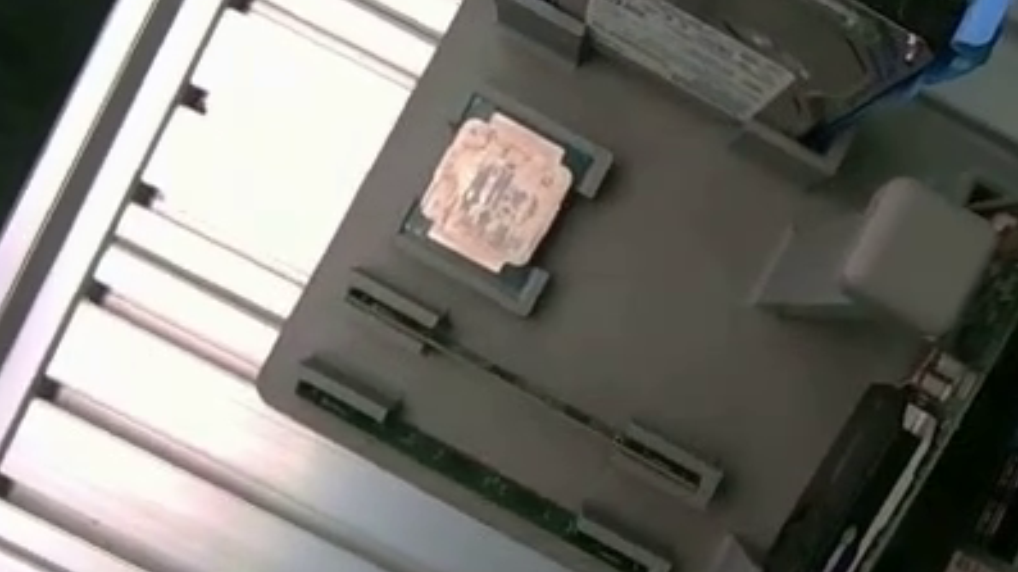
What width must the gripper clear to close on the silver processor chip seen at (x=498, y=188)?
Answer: My estimate is 1.7 in.
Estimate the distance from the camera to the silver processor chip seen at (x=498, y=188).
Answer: The silver processor chip seen at (x=498, y=188) sits about 13.8 in away.
